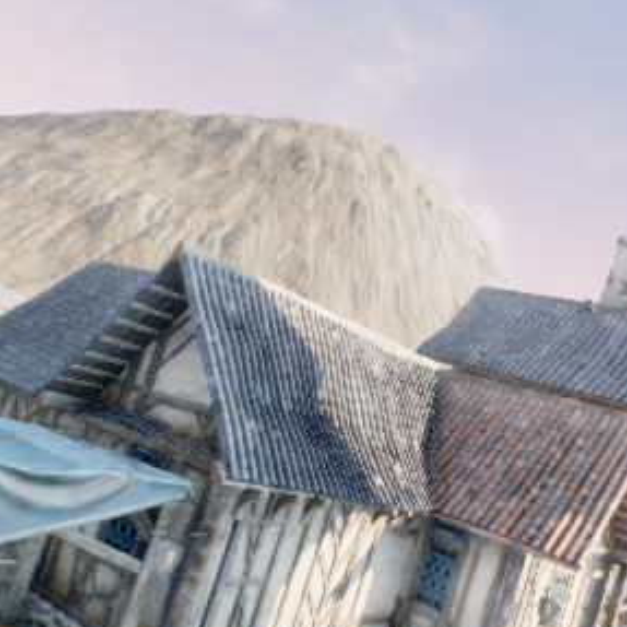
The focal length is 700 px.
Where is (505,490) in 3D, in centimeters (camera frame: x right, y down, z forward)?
(373, 346, 1286)

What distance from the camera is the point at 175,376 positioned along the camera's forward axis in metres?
12.0

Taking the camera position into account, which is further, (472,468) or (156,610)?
(472,468)

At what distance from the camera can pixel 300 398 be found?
11.8 m

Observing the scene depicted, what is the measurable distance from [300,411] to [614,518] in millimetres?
8166

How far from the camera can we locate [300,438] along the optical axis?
36.2 ft

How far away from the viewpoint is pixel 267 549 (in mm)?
10723

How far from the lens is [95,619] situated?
36.5ft

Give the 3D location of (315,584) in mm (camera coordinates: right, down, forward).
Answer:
(68, 4606, 11625)

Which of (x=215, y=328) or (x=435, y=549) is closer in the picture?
(x=215, y=328)

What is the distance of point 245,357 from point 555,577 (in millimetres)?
7874

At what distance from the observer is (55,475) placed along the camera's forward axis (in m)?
8.74

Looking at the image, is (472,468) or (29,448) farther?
(472,468)

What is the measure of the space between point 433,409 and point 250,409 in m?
6.26

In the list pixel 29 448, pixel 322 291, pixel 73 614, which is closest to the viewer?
pixel 29 448

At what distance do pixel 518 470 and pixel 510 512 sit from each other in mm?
1135

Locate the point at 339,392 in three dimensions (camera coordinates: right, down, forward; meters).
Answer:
(0.54, 1.50, 12.96)

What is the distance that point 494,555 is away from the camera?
1236 cm

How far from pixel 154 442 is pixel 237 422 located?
6.60 feet

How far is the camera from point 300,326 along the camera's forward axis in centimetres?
1289

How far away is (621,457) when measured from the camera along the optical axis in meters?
12.6

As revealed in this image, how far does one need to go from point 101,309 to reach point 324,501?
794 cm

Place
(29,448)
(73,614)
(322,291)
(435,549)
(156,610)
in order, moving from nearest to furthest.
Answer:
(29,448)
(156,610)
(73,614)
(435,549)
(322,291)
